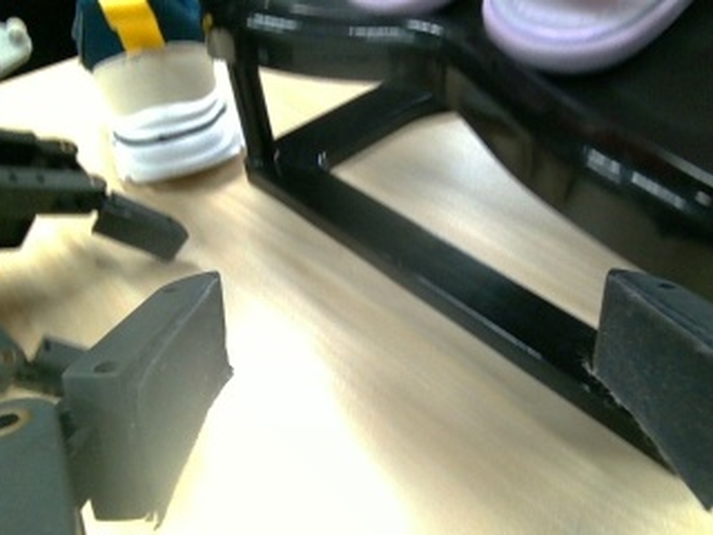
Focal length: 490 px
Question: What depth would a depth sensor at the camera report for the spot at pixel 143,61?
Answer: 0.256 meters or so.

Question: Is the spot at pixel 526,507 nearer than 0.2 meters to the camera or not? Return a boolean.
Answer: true

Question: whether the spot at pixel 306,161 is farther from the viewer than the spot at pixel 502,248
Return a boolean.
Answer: true

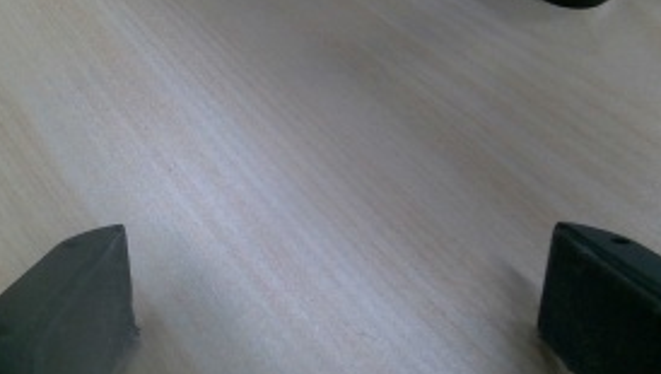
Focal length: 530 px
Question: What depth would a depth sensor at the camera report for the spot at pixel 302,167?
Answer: 0.121 meters or so.

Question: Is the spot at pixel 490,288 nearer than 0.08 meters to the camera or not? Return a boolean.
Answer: false

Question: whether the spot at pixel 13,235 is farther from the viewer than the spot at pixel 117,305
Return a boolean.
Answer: true

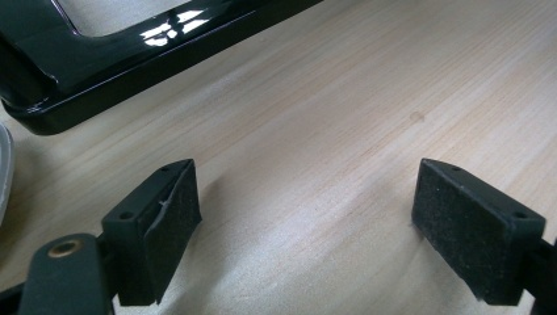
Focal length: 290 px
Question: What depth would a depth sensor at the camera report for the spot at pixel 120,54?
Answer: 0.126 meters or so.

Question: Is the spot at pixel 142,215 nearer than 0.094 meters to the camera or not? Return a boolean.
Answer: true

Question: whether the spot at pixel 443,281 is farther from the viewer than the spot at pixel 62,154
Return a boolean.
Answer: false

